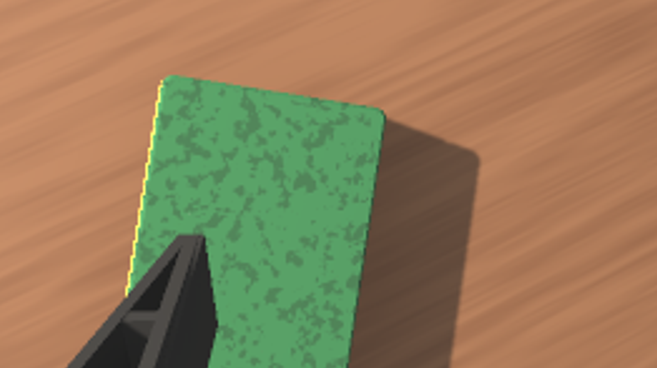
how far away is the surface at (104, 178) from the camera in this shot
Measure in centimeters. Looks like 42.8 centimeters.
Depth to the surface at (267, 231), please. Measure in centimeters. Depth: 41.0 centimeters.
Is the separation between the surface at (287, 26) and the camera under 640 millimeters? yes
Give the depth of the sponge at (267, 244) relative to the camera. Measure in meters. I'd say 0.410 meters.
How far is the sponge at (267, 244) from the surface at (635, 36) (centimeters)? Estimated: 15.7 centimeters.
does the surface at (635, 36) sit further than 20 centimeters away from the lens yes
